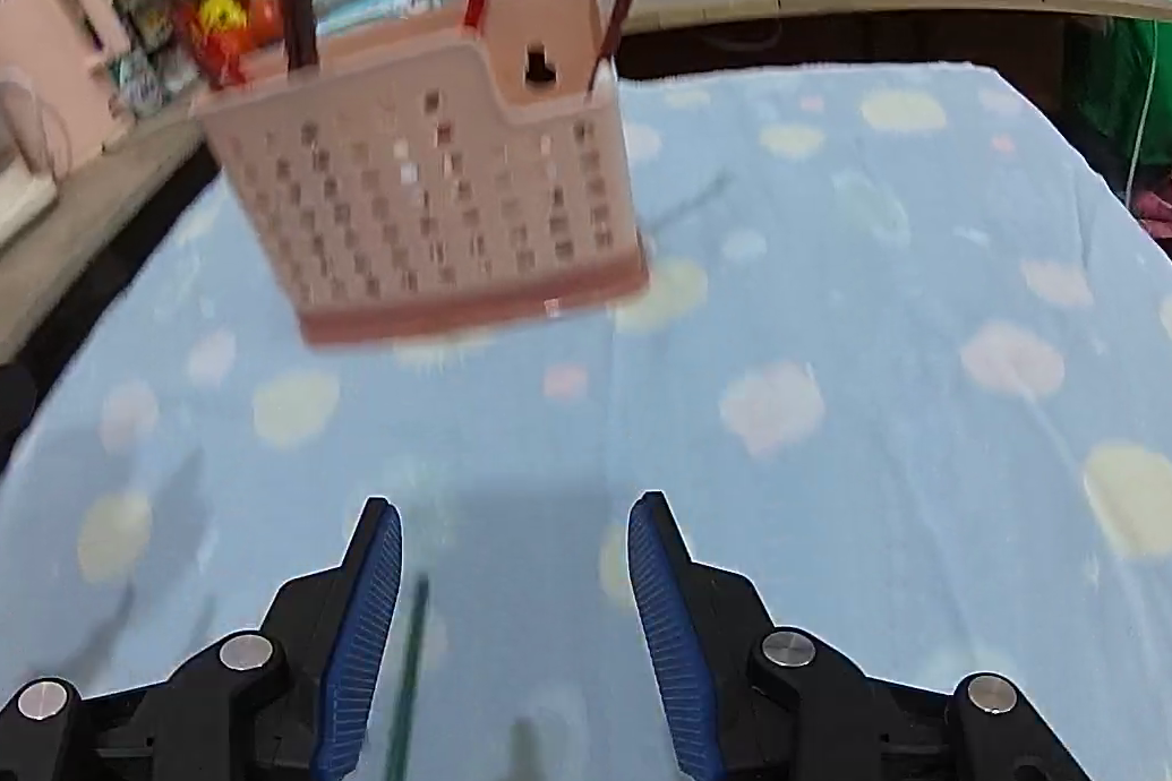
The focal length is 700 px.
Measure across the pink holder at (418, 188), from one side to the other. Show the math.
Physical size ≈ 15.4 cm
Opposite edges: (390, 22), (453, 330)
Size in pixels = sqrt((453 - 390)^2 + (330 - 22)^2) = 314 px
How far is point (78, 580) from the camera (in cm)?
28.1
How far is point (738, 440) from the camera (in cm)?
25.3
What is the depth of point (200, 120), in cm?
27.7
